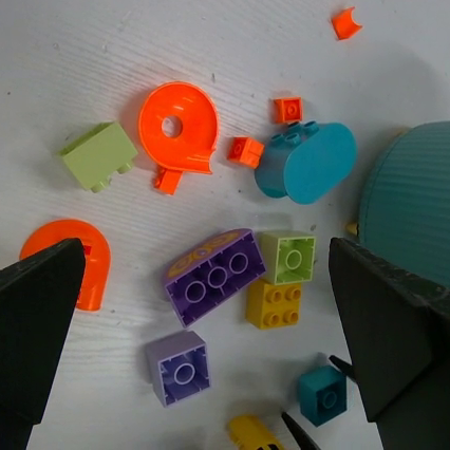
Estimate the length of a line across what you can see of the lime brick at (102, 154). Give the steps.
True span ~ 3.2 cm
Opposite edges: (73, 175), (128, 136)
Span in the image = sqrt((128 - 73)**2 + (175 - 136)**2) = 67 px
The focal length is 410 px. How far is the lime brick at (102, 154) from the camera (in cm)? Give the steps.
Distance from the camera = focal length * true span / span in the image = 410 * 3.2 / 67 = 19.6 cm
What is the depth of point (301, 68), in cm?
28.1
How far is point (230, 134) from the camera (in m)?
0.262
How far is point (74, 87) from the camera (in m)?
0.213
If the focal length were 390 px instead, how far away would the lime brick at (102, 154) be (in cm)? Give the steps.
Distance from the camera = focal length * true span / span in the image = 390 * 3.2 / 67 = 18.6 cm
